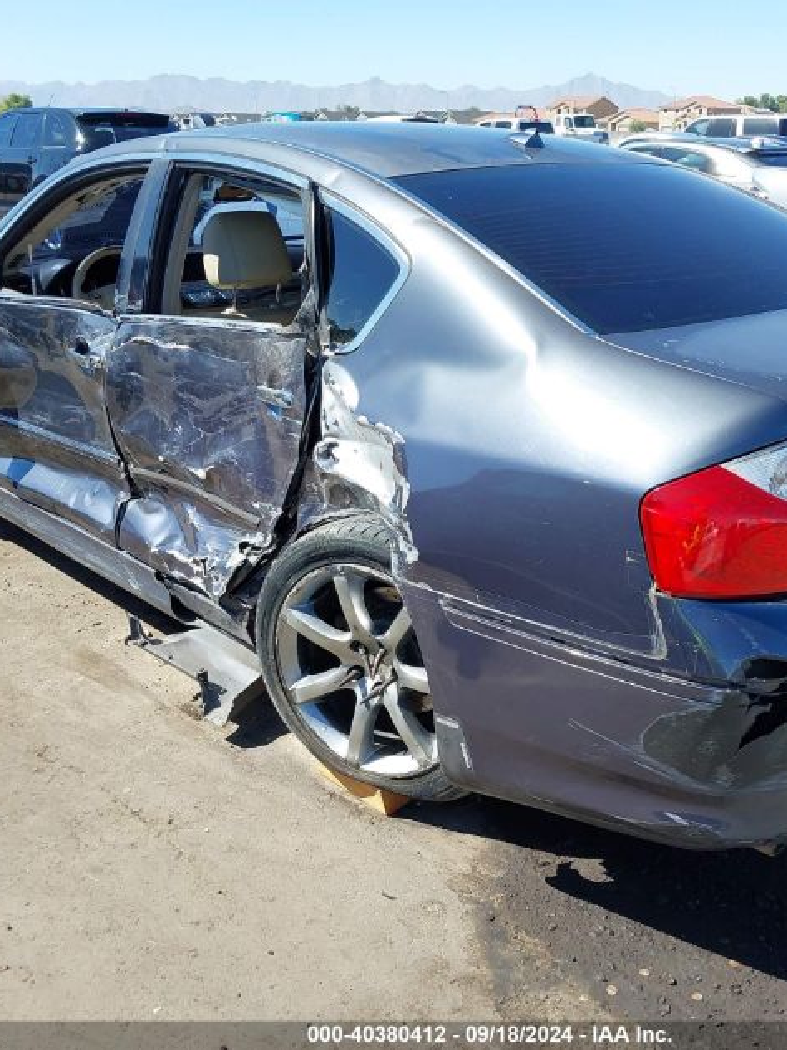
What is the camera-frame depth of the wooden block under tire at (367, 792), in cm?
321.3
